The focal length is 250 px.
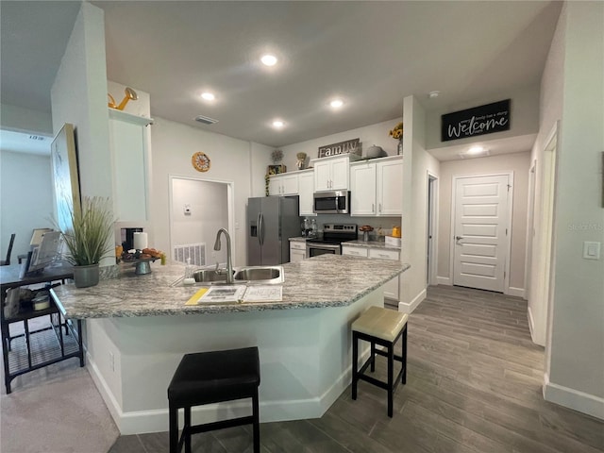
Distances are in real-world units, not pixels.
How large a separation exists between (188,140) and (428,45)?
3716 mm

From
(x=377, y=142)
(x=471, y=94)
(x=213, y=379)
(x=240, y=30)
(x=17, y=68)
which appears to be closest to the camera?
(x=213, y=379)

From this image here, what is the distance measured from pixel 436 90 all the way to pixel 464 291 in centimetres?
334

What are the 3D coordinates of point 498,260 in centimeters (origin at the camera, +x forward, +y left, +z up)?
(423, -335, -59)

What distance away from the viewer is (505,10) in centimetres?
185

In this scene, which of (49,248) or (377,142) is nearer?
(49,248)

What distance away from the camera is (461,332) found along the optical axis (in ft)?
9.52

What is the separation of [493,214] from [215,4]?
4825 mm

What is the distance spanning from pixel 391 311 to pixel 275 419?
3.74 feet

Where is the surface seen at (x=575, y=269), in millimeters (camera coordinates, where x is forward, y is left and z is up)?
(1733, -1907, -300)

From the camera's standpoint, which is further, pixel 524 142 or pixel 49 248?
pixel 524 142

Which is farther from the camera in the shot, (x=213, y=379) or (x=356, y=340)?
(x=356, y=340)

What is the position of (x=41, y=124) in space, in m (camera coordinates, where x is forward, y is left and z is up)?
(3.44, 3.62, 1.42)

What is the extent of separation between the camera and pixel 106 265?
187cm

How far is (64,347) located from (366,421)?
3.00 m

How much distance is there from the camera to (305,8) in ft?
5.95

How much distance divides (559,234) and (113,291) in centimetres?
303

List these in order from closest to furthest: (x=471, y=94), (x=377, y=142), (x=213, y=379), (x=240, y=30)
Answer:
(x=213, y=379), (x=240, y=30), (x=471, y=94), (x=377, y=142)

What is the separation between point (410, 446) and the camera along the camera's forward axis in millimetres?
1483

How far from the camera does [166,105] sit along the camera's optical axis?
3.39 m

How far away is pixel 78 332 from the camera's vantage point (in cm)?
234

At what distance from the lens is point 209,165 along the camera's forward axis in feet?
15.0

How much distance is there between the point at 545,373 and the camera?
1.97 m
